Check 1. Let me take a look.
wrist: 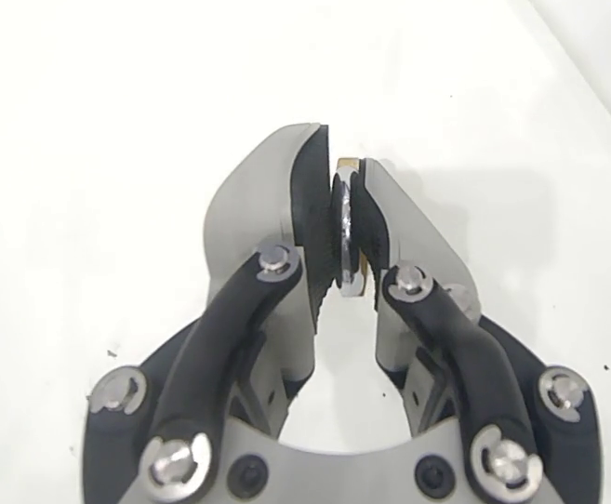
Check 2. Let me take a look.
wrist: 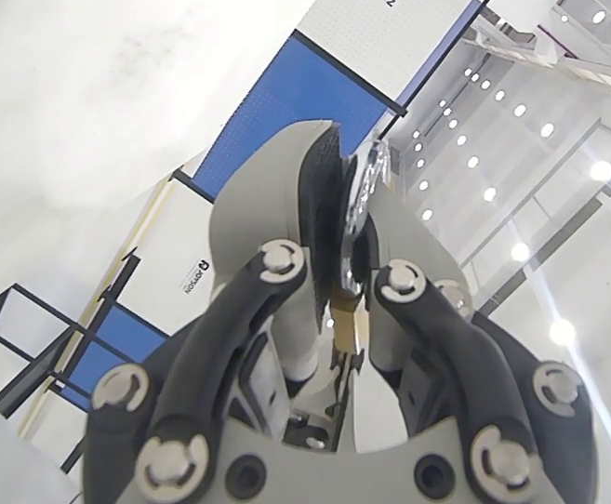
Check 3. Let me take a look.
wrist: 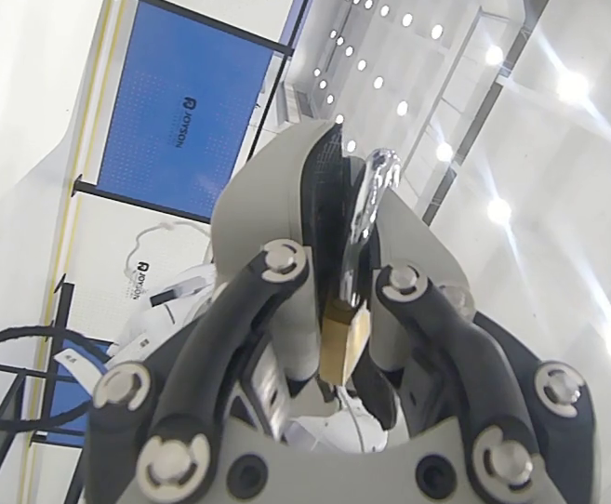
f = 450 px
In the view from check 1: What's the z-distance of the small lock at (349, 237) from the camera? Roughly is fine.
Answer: 12 cm
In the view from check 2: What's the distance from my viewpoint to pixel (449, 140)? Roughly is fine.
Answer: 1066 cm
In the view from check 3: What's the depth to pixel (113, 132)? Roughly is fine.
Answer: 380 cm
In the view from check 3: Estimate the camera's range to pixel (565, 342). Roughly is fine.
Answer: 643 cm
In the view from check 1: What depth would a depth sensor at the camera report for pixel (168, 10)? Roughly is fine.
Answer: 19 cm
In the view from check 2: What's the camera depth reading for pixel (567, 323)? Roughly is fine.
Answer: 698 cm
